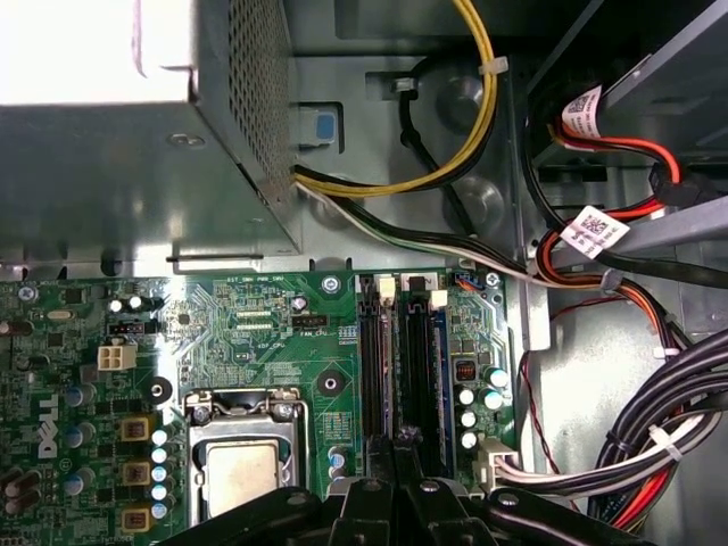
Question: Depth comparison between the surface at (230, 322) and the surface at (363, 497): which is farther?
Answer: Probably the surface at (230, 322).

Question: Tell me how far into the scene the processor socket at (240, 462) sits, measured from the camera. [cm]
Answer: 18.8 cm, roughly.

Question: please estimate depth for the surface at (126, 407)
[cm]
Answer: Approximately 19.4 cm.

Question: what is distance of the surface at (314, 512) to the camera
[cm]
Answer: I'd estimate 9.7 cm.

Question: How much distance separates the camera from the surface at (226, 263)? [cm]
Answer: Roughly 20.5 cm from the viewpoint.

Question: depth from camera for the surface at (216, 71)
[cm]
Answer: It's about 7.3 cm away.

